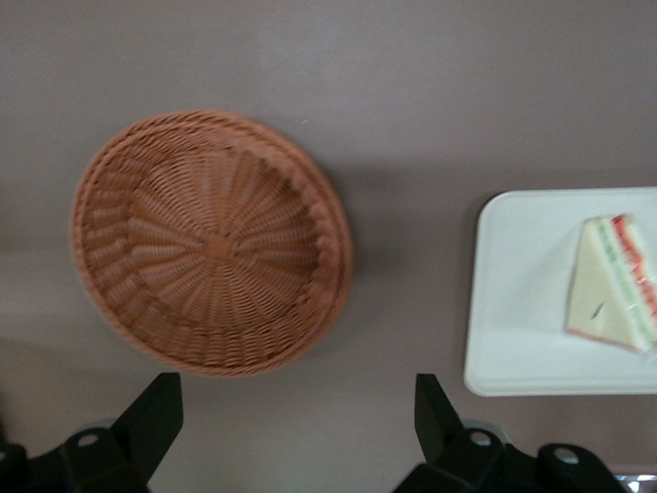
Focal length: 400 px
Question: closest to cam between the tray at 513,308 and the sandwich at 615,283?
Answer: The sandwich

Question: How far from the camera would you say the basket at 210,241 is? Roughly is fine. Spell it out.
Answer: Four hundred fifty-one millimetres

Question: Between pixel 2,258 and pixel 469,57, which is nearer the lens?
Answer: Pixel 469,57

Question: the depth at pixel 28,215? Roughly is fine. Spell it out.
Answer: Four hundred sixty millimetres

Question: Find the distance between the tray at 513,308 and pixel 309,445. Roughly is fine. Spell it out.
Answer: Three hundred thirty-five millimetres

